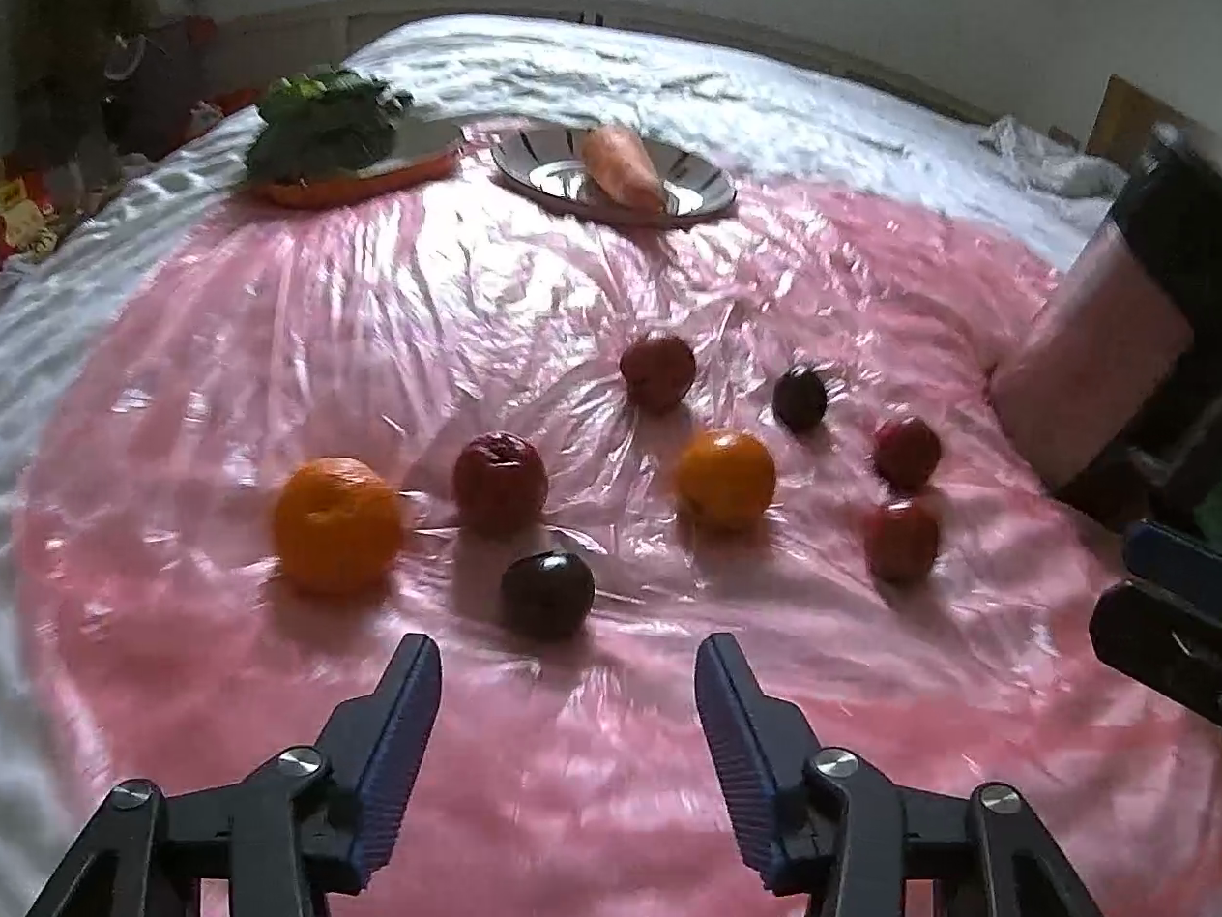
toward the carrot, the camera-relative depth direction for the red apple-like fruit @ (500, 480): farther
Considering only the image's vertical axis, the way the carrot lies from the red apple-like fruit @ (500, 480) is up.
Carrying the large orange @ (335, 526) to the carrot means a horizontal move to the right in the frame.
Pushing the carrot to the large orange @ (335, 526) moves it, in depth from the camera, closer
